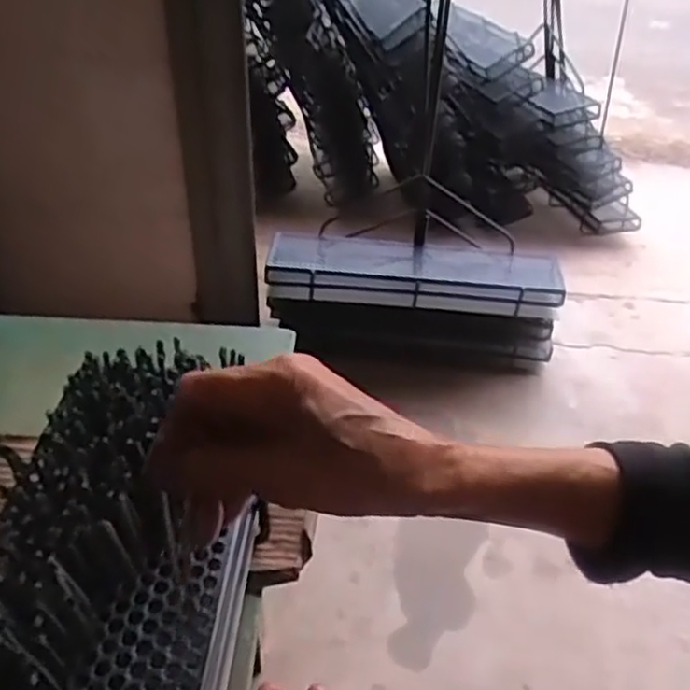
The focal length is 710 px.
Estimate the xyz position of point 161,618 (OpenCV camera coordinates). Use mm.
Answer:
(-99, 149, 393)

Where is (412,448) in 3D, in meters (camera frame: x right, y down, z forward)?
(0.031, 0.047, 0.318)

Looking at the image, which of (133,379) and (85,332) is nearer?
(133,379)

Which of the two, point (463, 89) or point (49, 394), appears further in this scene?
point (463, 89)

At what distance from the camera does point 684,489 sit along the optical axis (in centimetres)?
35.6

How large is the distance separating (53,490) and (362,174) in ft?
7.535

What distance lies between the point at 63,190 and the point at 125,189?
0.112m

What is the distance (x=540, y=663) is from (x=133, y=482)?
89.1 cm

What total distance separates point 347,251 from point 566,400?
576 mm

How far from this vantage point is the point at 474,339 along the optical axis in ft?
5.126

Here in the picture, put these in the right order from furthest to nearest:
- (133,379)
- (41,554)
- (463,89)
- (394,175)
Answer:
(394,175) → (463,89) → (133,379) → (41,554)

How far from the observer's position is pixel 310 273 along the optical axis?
4.859ft

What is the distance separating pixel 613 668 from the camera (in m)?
1.061

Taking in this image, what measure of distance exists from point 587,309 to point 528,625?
0.973m

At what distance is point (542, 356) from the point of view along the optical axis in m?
1.572

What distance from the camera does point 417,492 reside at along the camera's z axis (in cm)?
31.9

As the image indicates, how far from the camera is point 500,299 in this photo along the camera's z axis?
4.799ft

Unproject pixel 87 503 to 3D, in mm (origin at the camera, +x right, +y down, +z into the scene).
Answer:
(-139, 87, 402)

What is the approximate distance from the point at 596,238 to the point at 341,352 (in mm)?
1011

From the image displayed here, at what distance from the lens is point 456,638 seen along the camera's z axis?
3.625ft

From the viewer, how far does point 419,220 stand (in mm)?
1592

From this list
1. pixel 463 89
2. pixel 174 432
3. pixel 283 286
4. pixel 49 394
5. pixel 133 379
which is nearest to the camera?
pixel 174 432

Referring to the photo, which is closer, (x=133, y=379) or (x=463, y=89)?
(x=133, y=379)
